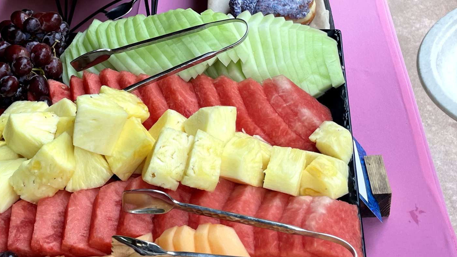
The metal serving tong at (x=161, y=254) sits 0.801 m from the camera.
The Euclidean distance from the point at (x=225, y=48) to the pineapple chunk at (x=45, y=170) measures 0.267 m.
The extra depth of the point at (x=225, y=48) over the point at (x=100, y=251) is 0.177 m.
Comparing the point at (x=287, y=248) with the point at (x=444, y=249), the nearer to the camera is the point at (x=287, y=248).
